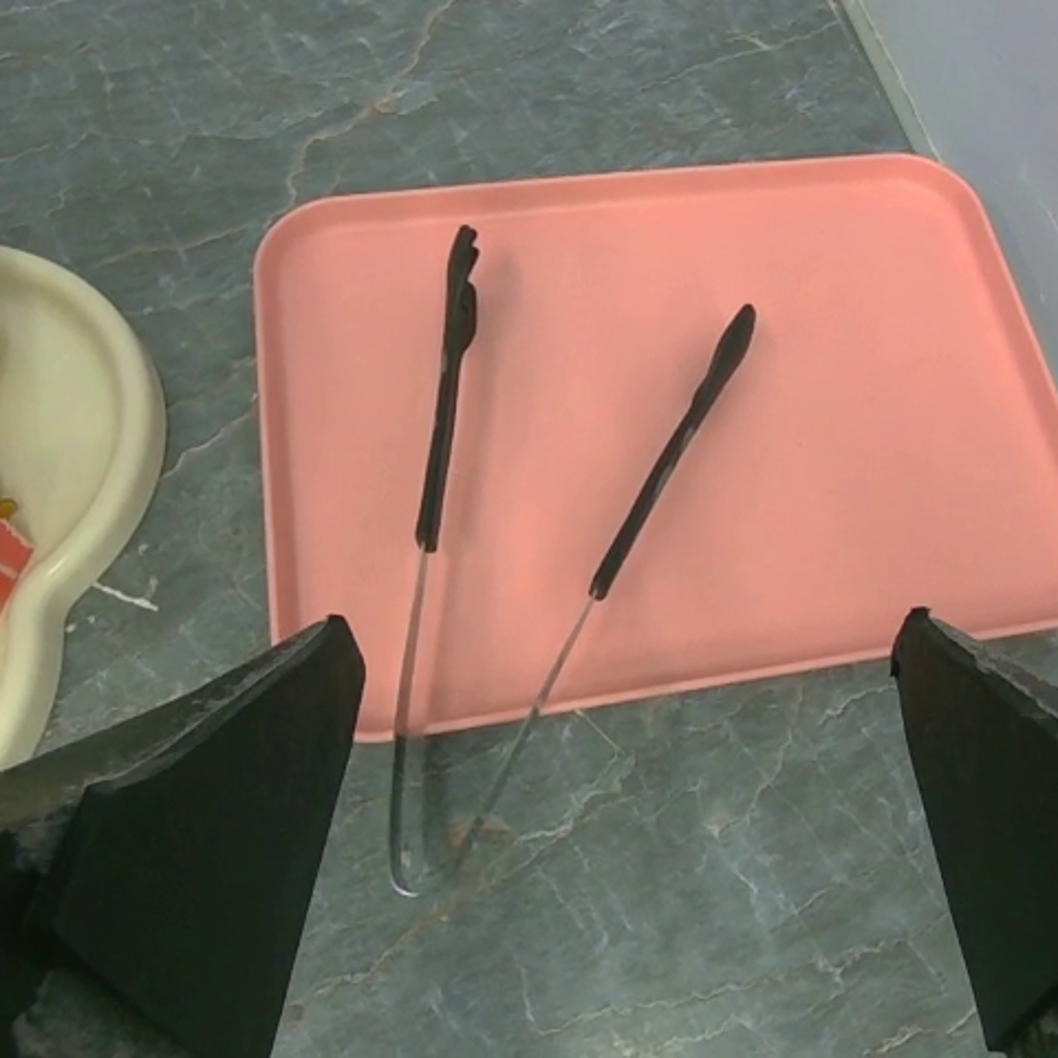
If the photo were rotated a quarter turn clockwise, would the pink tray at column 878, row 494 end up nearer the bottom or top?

bottom

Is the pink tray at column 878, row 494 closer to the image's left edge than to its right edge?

no

